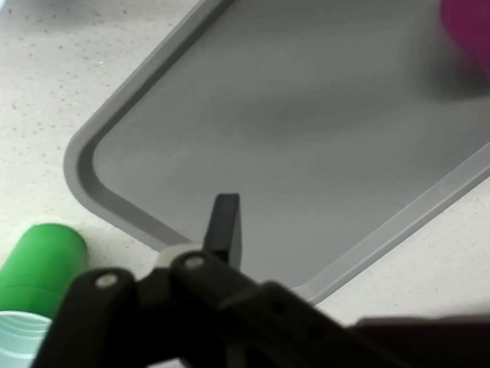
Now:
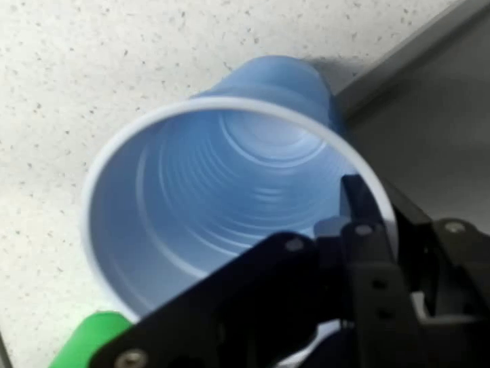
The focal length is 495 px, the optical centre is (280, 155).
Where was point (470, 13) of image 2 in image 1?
out of view
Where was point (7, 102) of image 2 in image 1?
out of view
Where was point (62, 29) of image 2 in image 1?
out of view
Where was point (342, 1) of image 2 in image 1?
out of view
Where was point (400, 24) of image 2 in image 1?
out of view
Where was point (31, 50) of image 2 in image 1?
out of view
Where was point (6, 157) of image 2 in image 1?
out of view
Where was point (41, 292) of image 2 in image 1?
out of view
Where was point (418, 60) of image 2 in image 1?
out of view
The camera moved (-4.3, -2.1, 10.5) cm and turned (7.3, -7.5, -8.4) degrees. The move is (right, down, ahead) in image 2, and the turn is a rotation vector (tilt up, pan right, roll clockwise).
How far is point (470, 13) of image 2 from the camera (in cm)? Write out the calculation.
Same point in image 1: out of view, so can't triangulate
Depth by eye ≈ 24.7 cm
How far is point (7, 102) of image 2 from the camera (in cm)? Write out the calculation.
Same point in image 1: out of view, so can't triangulate
Depth by eye ≈ 29.3 cm
